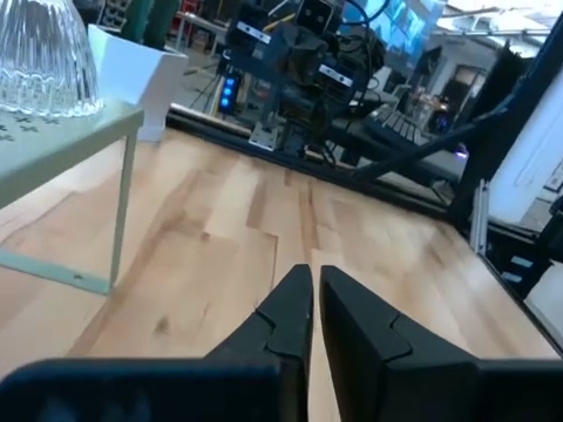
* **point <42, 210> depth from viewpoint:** 0.339 metres.
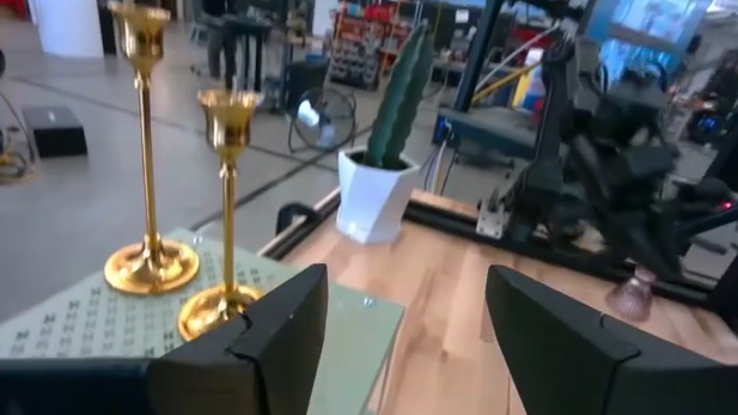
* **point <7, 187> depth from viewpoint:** 2.190 metres.
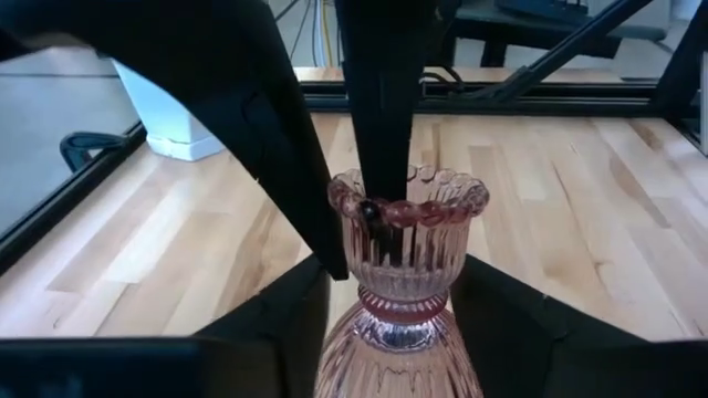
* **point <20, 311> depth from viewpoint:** 0.300 metres.
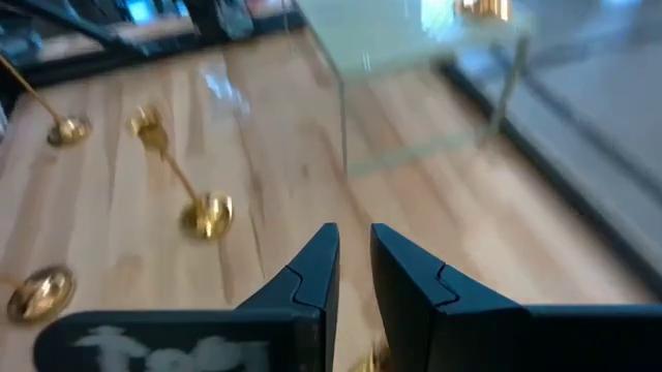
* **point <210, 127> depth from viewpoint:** 0.522 metres.
